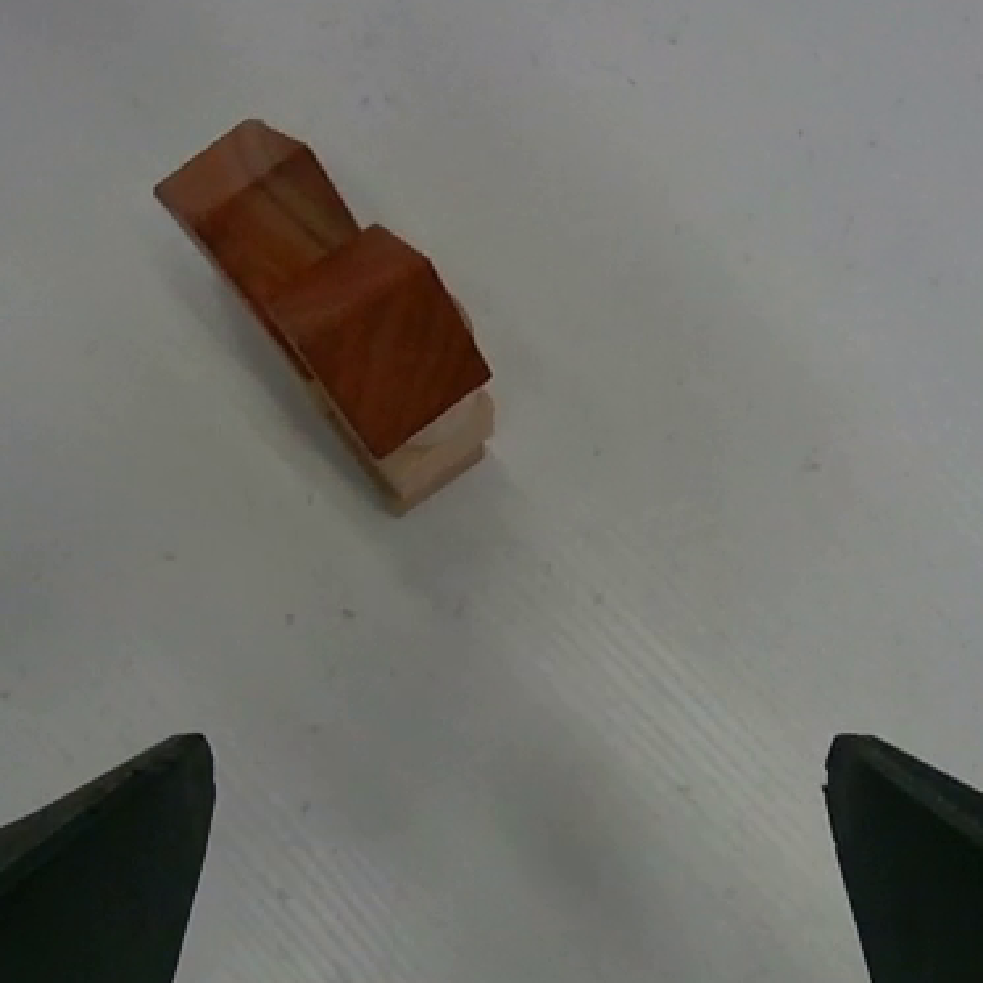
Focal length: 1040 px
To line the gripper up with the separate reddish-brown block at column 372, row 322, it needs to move 1.2 inches left.
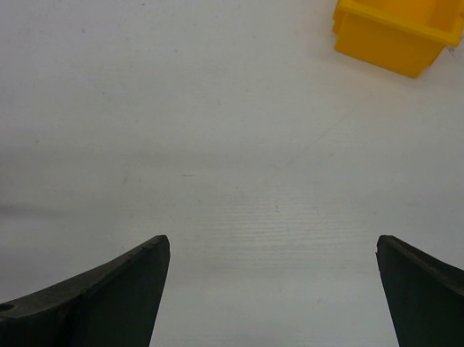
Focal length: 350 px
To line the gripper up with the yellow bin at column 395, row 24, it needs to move 4.4 inches right.
